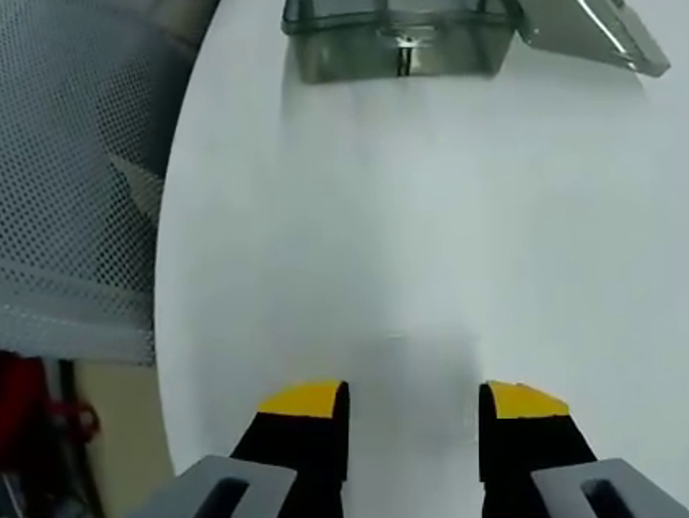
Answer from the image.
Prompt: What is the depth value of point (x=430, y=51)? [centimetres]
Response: 14.5cm

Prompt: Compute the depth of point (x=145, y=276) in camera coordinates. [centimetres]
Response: 16.4cm

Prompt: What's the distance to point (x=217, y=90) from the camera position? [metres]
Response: 0.184m

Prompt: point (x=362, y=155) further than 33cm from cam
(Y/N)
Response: N

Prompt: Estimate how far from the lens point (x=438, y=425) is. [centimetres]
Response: 12.6cm

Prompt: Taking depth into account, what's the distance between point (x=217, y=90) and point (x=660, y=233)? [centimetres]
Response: 27.1cm

